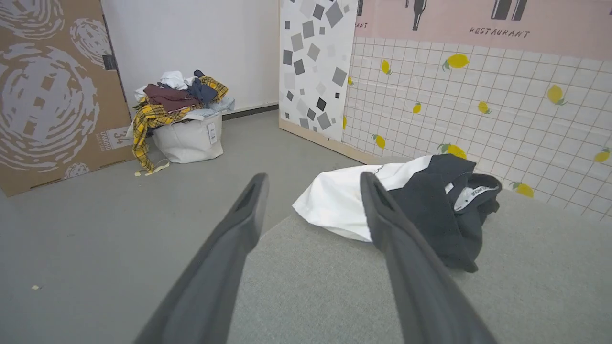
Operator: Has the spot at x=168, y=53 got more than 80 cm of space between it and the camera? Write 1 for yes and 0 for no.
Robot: 1
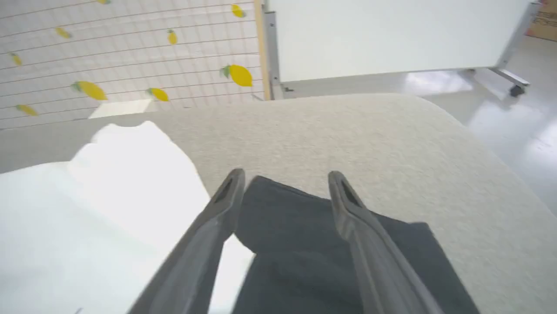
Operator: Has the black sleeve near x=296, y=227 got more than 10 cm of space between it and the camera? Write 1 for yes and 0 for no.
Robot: 1
